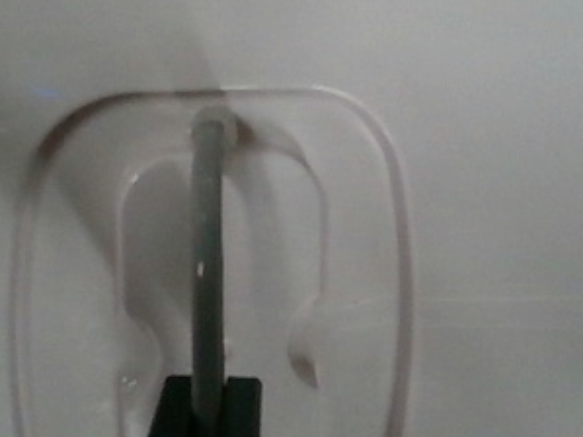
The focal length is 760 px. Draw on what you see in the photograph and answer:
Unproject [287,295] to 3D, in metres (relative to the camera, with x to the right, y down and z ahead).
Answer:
(-0.001, 0.018, 0.185)

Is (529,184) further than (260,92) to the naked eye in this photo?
Yes

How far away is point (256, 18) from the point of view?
16.7cm

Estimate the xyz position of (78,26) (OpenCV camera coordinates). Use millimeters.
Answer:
(-45, -41, 155)

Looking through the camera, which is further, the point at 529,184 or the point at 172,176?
the point at 529,184

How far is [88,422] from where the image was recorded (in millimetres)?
173

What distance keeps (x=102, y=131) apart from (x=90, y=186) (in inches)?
0.48

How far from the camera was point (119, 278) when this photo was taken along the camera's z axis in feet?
0.55

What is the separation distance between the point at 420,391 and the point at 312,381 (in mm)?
29

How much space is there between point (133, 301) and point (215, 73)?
5.4cm

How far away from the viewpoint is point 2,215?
0.16 m

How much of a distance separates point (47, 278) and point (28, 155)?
27 mm

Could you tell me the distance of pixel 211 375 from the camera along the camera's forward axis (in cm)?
15.5

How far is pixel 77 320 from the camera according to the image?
16.8 cm

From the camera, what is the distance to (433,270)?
193 mm

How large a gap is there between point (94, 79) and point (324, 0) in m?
0.06

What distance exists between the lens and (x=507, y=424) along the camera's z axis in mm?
208

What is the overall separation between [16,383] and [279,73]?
0.09 m

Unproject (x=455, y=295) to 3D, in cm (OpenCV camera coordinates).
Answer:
(4.1, 1.9, 19.6)

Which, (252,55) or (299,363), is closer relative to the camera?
(252,55)

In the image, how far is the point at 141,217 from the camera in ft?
0.55
